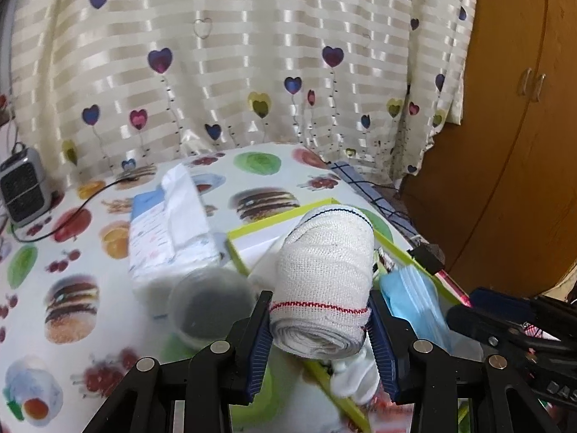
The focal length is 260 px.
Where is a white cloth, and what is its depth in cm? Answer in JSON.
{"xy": [320, 313], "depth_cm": 9.2}
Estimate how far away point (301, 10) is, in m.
0.443
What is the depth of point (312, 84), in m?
0.635
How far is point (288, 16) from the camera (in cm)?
44.9
